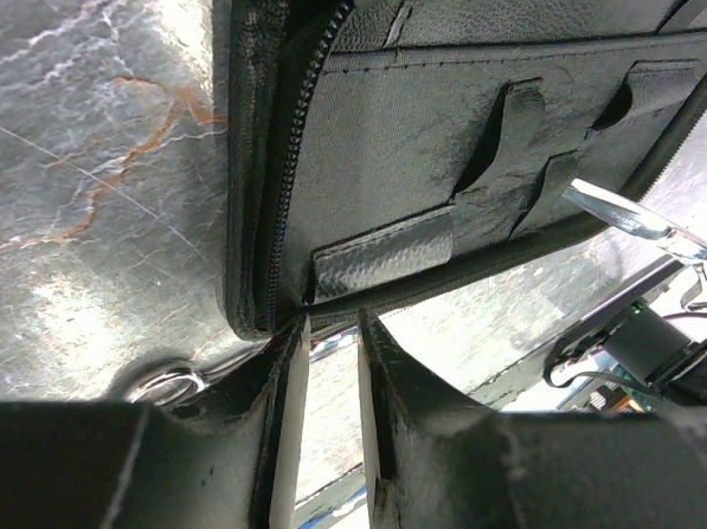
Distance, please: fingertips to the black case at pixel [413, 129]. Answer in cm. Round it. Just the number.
6
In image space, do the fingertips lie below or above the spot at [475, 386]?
above
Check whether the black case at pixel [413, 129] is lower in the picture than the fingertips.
no
